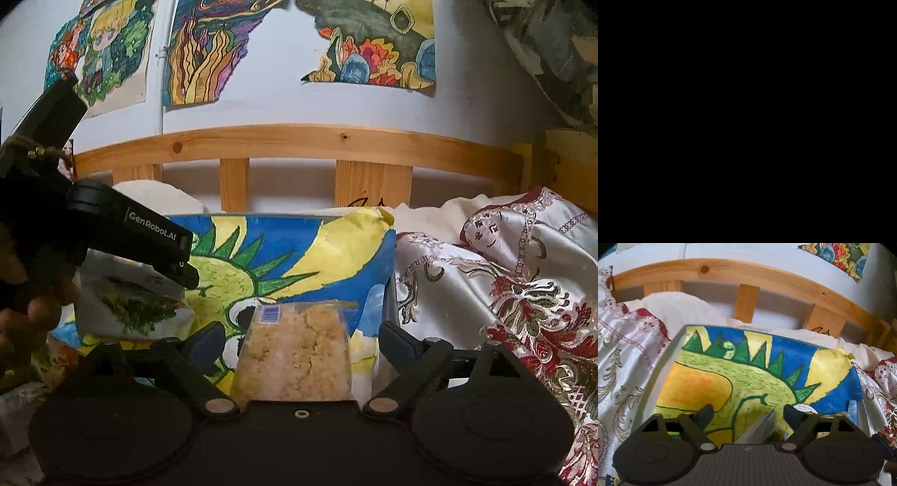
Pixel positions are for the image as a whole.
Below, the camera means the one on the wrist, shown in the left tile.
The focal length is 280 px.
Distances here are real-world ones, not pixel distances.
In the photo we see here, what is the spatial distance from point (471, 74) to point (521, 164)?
18.9cm

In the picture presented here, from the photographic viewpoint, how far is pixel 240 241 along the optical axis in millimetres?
347

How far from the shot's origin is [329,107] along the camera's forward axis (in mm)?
432

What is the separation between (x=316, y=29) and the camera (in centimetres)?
37.9

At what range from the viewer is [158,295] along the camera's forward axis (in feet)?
0.662

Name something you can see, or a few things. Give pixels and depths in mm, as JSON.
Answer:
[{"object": "painted dinosaur board", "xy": [299, 247], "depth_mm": 329}, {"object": "wooden headboard", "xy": [299, 142], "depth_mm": 397}]

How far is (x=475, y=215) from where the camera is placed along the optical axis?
0.250 metres

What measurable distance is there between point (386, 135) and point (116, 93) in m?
0.600

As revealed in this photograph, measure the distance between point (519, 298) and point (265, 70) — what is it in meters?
0.509

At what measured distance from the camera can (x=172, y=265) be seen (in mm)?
180

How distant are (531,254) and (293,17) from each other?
525mm

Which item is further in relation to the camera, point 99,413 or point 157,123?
point 157,123

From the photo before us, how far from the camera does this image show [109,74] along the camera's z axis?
439 millimetres

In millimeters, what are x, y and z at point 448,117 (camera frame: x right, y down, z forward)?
(259, -249, 400)

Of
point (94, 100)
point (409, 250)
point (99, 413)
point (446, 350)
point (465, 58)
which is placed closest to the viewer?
point (99, 413)

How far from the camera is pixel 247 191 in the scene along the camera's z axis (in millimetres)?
446

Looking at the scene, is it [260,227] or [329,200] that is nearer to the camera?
[260,227]

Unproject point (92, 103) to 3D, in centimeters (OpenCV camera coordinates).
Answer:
(-52.8, -39.1, 47.2)
